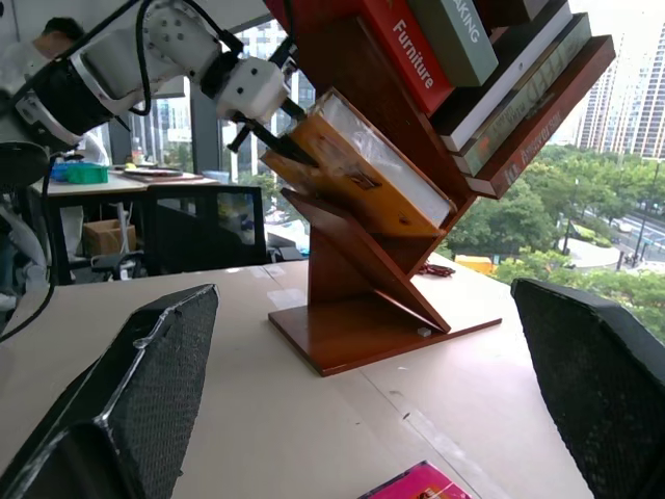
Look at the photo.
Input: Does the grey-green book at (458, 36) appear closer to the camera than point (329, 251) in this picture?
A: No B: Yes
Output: B
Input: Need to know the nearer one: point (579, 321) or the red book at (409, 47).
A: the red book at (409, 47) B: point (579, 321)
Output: B
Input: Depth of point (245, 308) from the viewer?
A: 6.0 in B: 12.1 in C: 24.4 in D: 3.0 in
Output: C
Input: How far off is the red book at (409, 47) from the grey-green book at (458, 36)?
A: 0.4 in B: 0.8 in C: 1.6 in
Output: C
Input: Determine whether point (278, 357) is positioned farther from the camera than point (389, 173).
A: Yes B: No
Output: A
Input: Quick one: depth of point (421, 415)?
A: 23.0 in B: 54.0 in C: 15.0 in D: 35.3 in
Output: C
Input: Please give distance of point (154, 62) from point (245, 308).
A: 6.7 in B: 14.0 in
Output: B
